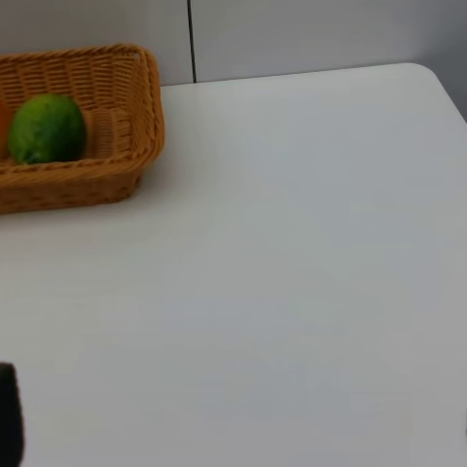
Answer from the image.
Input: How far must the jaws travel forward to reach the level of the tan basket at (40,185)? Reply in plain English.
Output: Ignoring sideways offset, the tan basket at (40,185) is ahead of the fingertips along the approach axis by 0.348 metres.
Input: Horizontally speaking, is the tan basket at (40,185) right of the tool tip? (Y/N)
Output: N
